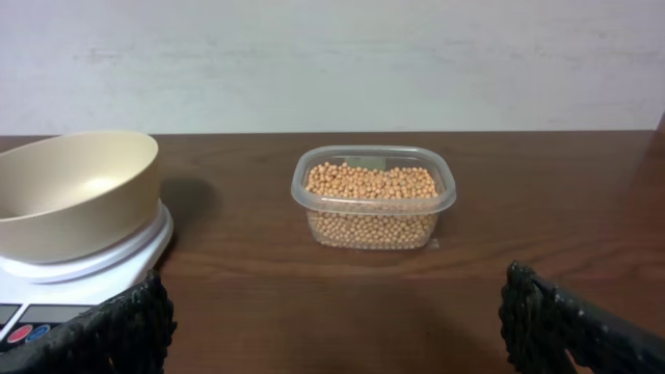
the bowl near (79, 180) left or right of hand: Left
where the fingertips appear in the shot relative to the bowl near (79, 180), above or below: Below
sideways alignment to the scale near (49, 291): Left 24.4 cm
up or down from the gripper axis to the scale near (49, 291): Down
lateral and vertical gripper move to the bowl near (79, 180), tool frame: Left 28.3 cm; down 8.0 cm
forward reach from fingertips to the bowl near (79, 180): 27.0 cm
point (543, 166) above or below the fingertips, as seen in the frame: Above
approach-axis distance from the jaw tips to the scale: 15.1 cm
